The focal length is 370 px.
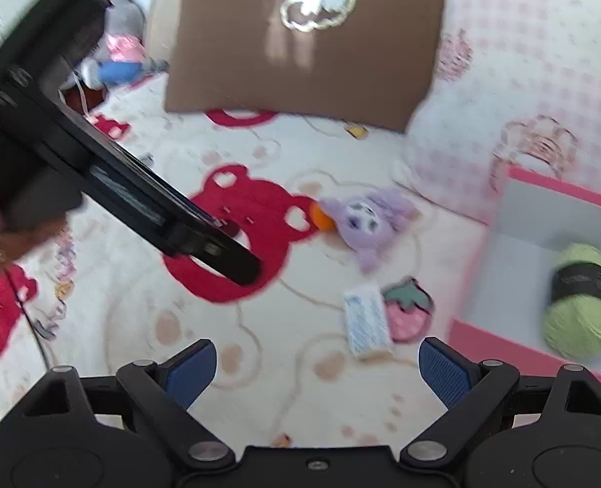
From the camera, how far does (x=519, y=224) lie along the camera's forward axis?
38.9 cm

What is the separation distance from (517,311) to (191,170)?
560 millimetres

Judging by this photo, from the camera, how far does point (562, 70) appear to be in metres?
0.327

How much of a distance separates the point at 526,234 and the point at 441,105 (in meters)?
0.203

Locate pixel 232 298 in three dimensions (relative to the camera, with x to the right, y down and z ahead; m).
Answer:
(-0.084, 0.066, 0.442)

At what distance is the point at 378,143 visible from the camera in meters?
0.577

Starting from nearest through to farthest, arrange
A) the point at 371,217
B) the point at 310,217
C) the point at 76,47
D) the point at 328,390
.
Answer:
1. the point at 76,47
2. the point at 328,390
3. the point at 371,217
4. the point at 310,217

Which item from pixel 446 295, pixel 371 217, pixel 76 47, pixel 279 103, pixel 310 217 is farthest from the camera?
pixel 279 103

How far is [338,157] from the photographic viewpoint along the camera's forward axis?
1.886 ft

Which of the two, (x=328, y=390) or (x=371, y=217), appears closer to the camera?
(x=328, y=390)

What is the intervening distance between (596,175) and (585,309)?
0.597 ft

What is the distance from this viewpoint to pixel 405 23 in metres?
0.450

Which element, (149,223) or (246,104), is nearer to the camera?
(149,223)

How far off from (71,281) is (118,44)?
1.059 metres

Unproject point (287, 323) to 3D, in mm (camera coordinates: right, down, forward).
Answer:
(-14, 89, 403)

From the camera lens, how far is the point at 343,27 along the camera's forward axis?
0.498m

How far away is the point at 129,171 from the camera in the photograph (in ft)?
0.437

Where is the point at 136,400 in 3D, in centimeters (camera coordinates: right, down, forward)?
(-3.5, 3.3, 6.8)

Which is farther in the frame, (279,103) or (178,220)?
(279,103)

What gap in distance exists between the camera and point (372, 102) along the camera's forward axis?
0.565 meters

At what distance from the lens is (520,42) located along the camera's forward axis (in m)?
0.350

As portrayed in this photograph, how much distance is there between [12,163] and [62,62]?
2.11 inches

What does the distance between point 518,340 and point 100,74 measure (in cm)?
143.7
